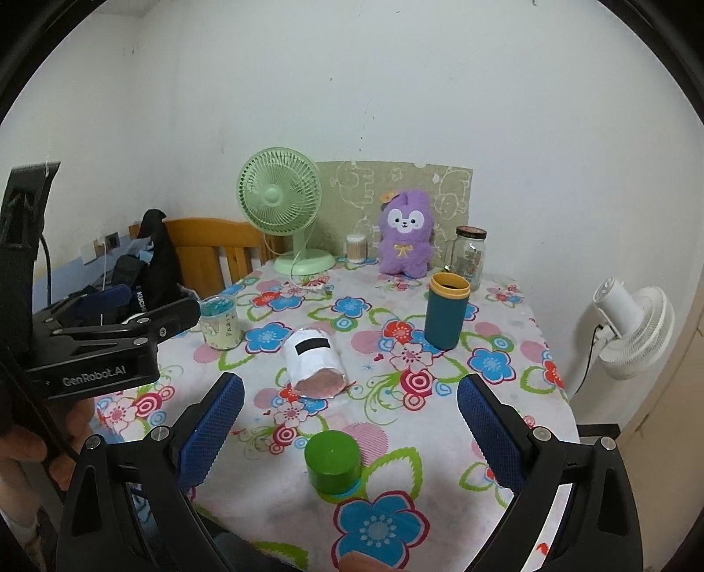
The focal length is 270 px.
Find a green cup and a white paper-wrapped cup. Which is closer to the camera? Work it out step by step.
Green cup: pixel (333, 462), depth ≈ 20.3 cm
White paper-wrapped cup: pixel (314, 361), depth ≈ 30.2 cm
Depths: 20.3 < 30.2
Answer: green cup
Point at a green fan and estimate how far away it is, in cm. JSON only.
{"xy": [281, 207], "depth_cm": 58.0}
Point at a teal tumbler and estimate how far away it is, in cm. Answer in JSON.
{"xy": [445, 310], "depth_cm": 37.8}
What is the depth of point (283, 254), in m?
0.776
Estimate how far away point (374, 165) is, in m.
0.676
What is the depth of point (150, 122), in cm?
78.9
